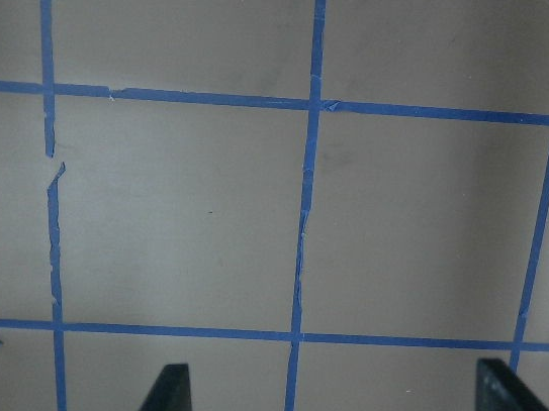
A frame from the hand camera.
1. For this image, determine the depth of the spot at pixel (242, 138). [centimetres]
The depth is 44.5 centimetres.
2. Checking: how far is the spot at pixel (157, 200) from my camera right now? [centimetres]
46.0 centimetres or so.
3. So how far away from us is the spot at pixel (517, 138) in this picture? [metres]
Approximately 0.441 metres.
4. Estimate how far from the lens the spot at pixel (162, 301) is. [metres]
The depth is 0.484 metres.
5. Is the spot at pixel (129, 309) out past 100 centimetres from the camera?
no
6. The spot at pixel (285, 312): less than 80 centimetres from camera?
yes
